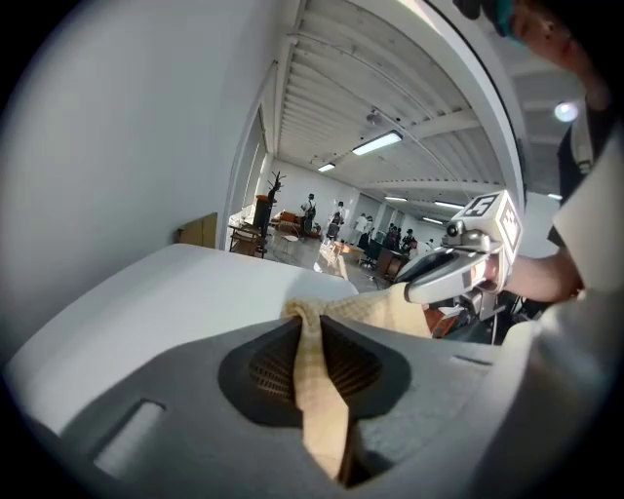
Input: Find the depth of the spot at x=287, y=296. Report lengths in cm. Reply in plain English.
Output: Seen from the camera, the spot at x=287, y=296 lies at a depth of 32.7 centimetres.
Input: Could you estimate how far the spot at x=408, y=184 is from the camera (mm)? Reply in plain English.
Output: From the viewpoint of this photo, the spot at x=408, y=184 is 3641 millimetres away.
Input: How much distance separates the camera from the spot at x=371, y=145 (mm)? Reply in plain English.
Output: From the viewpoint of this photo, the spot at x=371, y=145 is 2109 millimetres away.
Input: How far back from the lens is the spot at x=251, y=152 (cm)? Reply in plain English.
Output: Along the camera's viewing axis, the spot at x=251, y=152 is 237.1 centimetres out.
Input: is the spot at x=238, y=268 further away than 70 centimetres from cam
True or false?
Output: false
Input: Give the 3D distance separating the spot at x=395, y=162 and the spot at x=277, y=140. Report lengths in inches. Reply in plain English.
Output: A string stretched from the spot at x=395, y=162 to the spot at x=277, y=140 would measure 122.3 inches.
